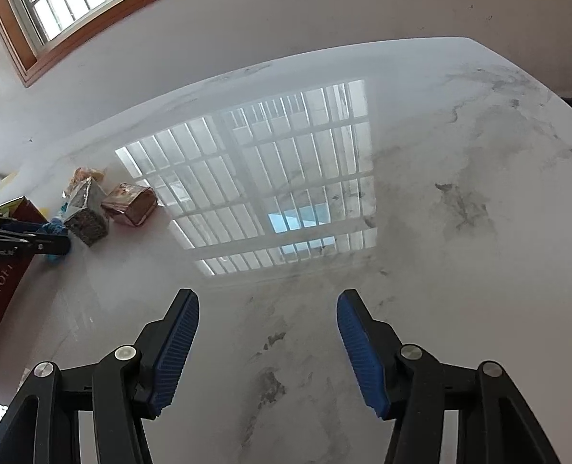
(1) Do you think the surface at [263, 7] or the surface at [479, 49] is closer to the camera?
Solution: That's the surface at [479, 49].
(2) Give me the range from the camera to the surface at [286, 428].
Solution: The surface at [286, 428] sits about 10.7 centimeters away.
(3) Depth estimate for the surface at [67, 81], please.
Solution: About 87.1 centimeters from the camera.
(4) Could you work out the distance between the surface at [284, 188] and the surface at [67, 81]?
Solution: approx 127.8 centimeters
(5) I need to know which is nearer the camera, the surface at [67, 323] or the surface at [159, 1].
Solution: The nearer one is the surface at [67, 323].
